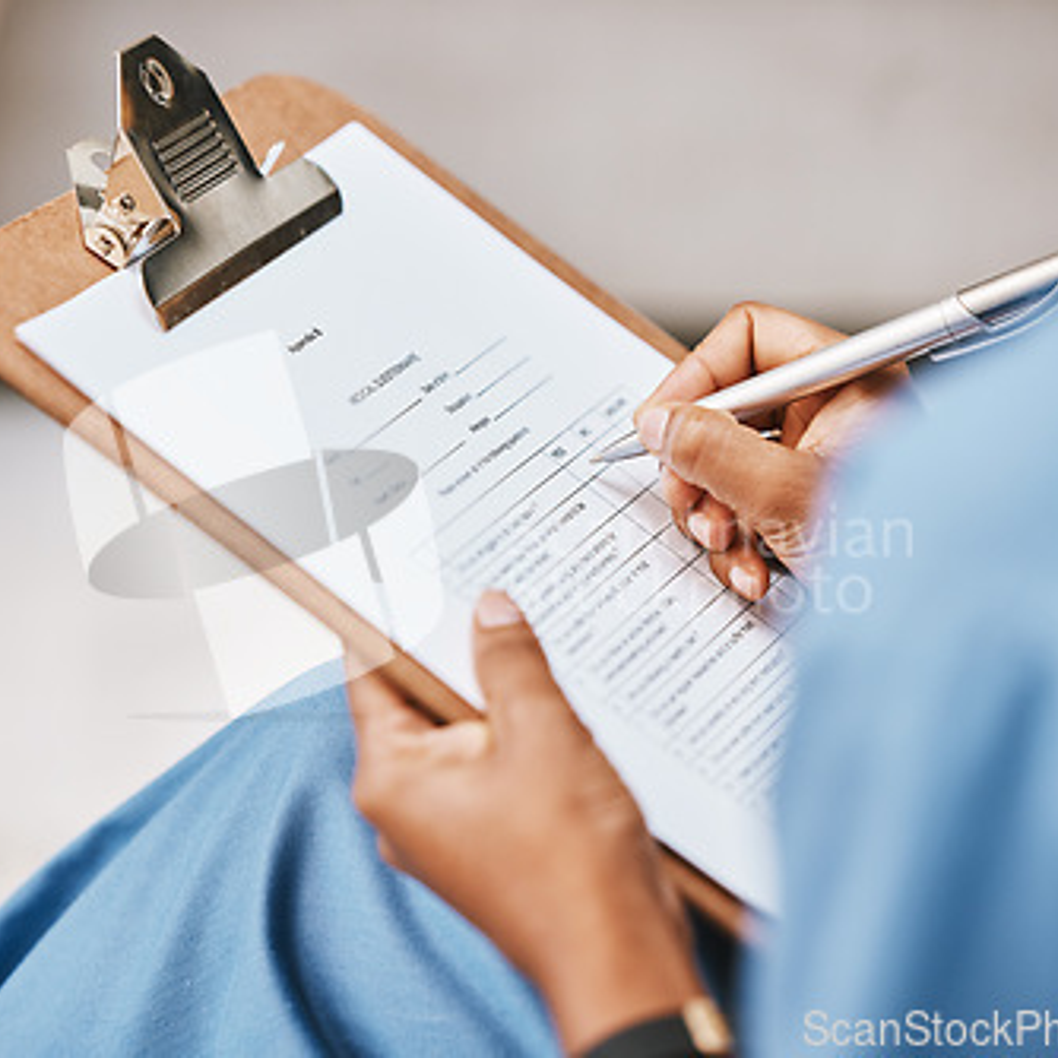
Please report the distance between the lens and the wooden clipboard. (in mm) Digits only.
587
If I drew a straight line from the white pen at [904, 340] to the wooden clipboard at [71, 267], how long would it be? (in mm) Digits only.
218
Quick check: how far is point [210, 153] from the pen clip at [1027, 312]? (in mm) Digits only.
217
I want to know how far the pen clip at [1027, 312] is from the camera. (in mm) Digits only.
569
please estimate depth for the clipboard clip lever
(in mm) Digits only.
588
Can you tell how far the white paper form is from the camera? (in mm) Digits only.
580
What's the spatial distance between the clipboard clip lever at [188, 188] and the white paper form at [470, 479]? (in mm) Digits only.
108
